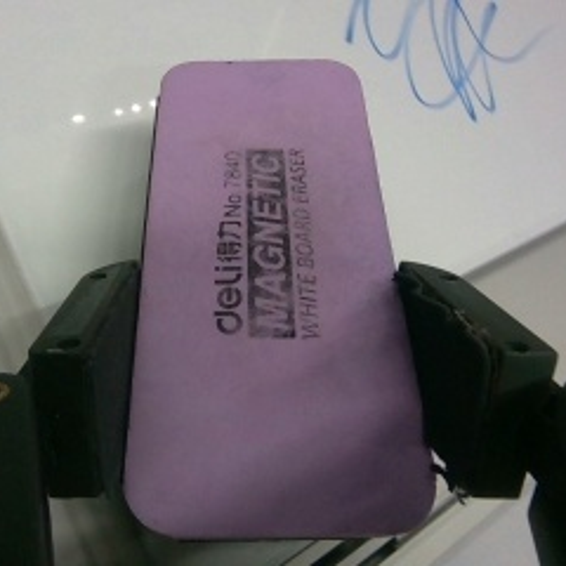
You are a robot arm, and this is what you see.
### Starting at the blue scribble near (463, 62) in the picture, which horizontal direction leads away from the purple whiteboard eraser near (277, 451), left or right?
Right

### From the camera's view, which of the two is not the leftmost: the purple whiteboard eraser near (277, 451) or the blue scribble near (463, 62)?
The blue scribble

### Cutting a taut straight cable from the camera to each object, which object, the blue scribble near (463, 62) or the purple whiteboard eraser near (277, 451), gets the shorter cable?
The purple whiteboard eraser

